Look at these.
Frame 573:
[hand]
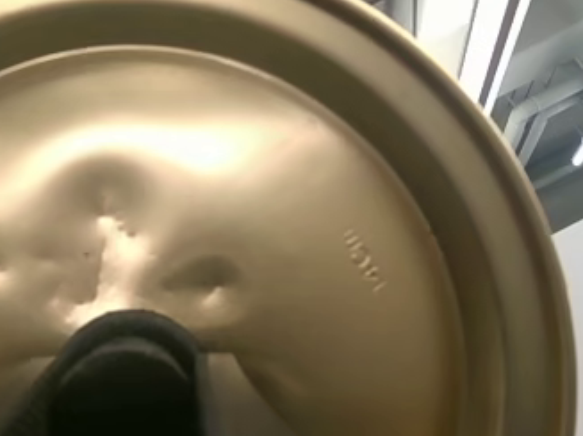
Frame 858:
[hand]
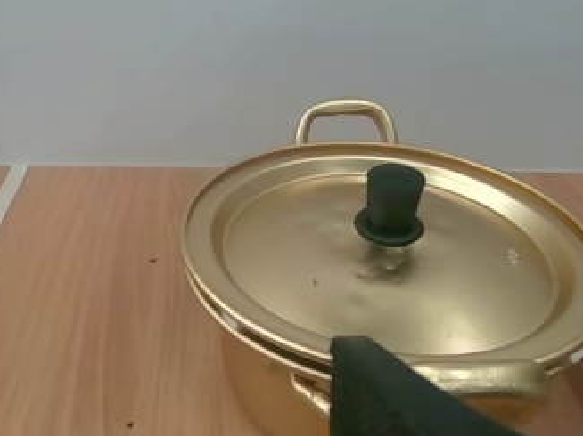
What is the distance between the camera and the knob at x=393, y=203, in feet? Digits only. 0.9
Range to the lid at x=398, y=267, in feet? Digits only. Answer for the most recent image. 0.9
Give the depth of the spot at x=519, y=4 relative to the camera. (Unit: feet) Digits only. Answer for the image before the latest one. 9.1
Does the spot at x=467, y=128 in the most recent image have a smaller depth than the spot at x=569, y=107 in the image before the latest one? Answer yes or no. Yes.
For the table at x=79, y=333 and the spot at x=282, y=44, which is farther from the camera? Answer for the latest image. spot at x=282, y=44
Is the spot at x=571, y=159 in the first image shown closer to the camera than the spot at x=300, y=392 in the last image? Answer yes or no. No.
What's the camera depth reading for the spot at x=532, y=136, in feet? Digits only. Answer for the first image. 18.3
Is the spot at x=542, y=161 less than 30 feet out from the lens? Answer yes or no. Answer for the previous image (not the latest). Yes.
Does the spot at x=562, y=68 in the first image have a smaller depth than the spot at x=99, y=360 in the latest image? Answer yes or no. No.
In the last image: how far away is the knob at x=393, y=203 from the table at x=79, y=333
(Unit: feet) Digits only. 0.6
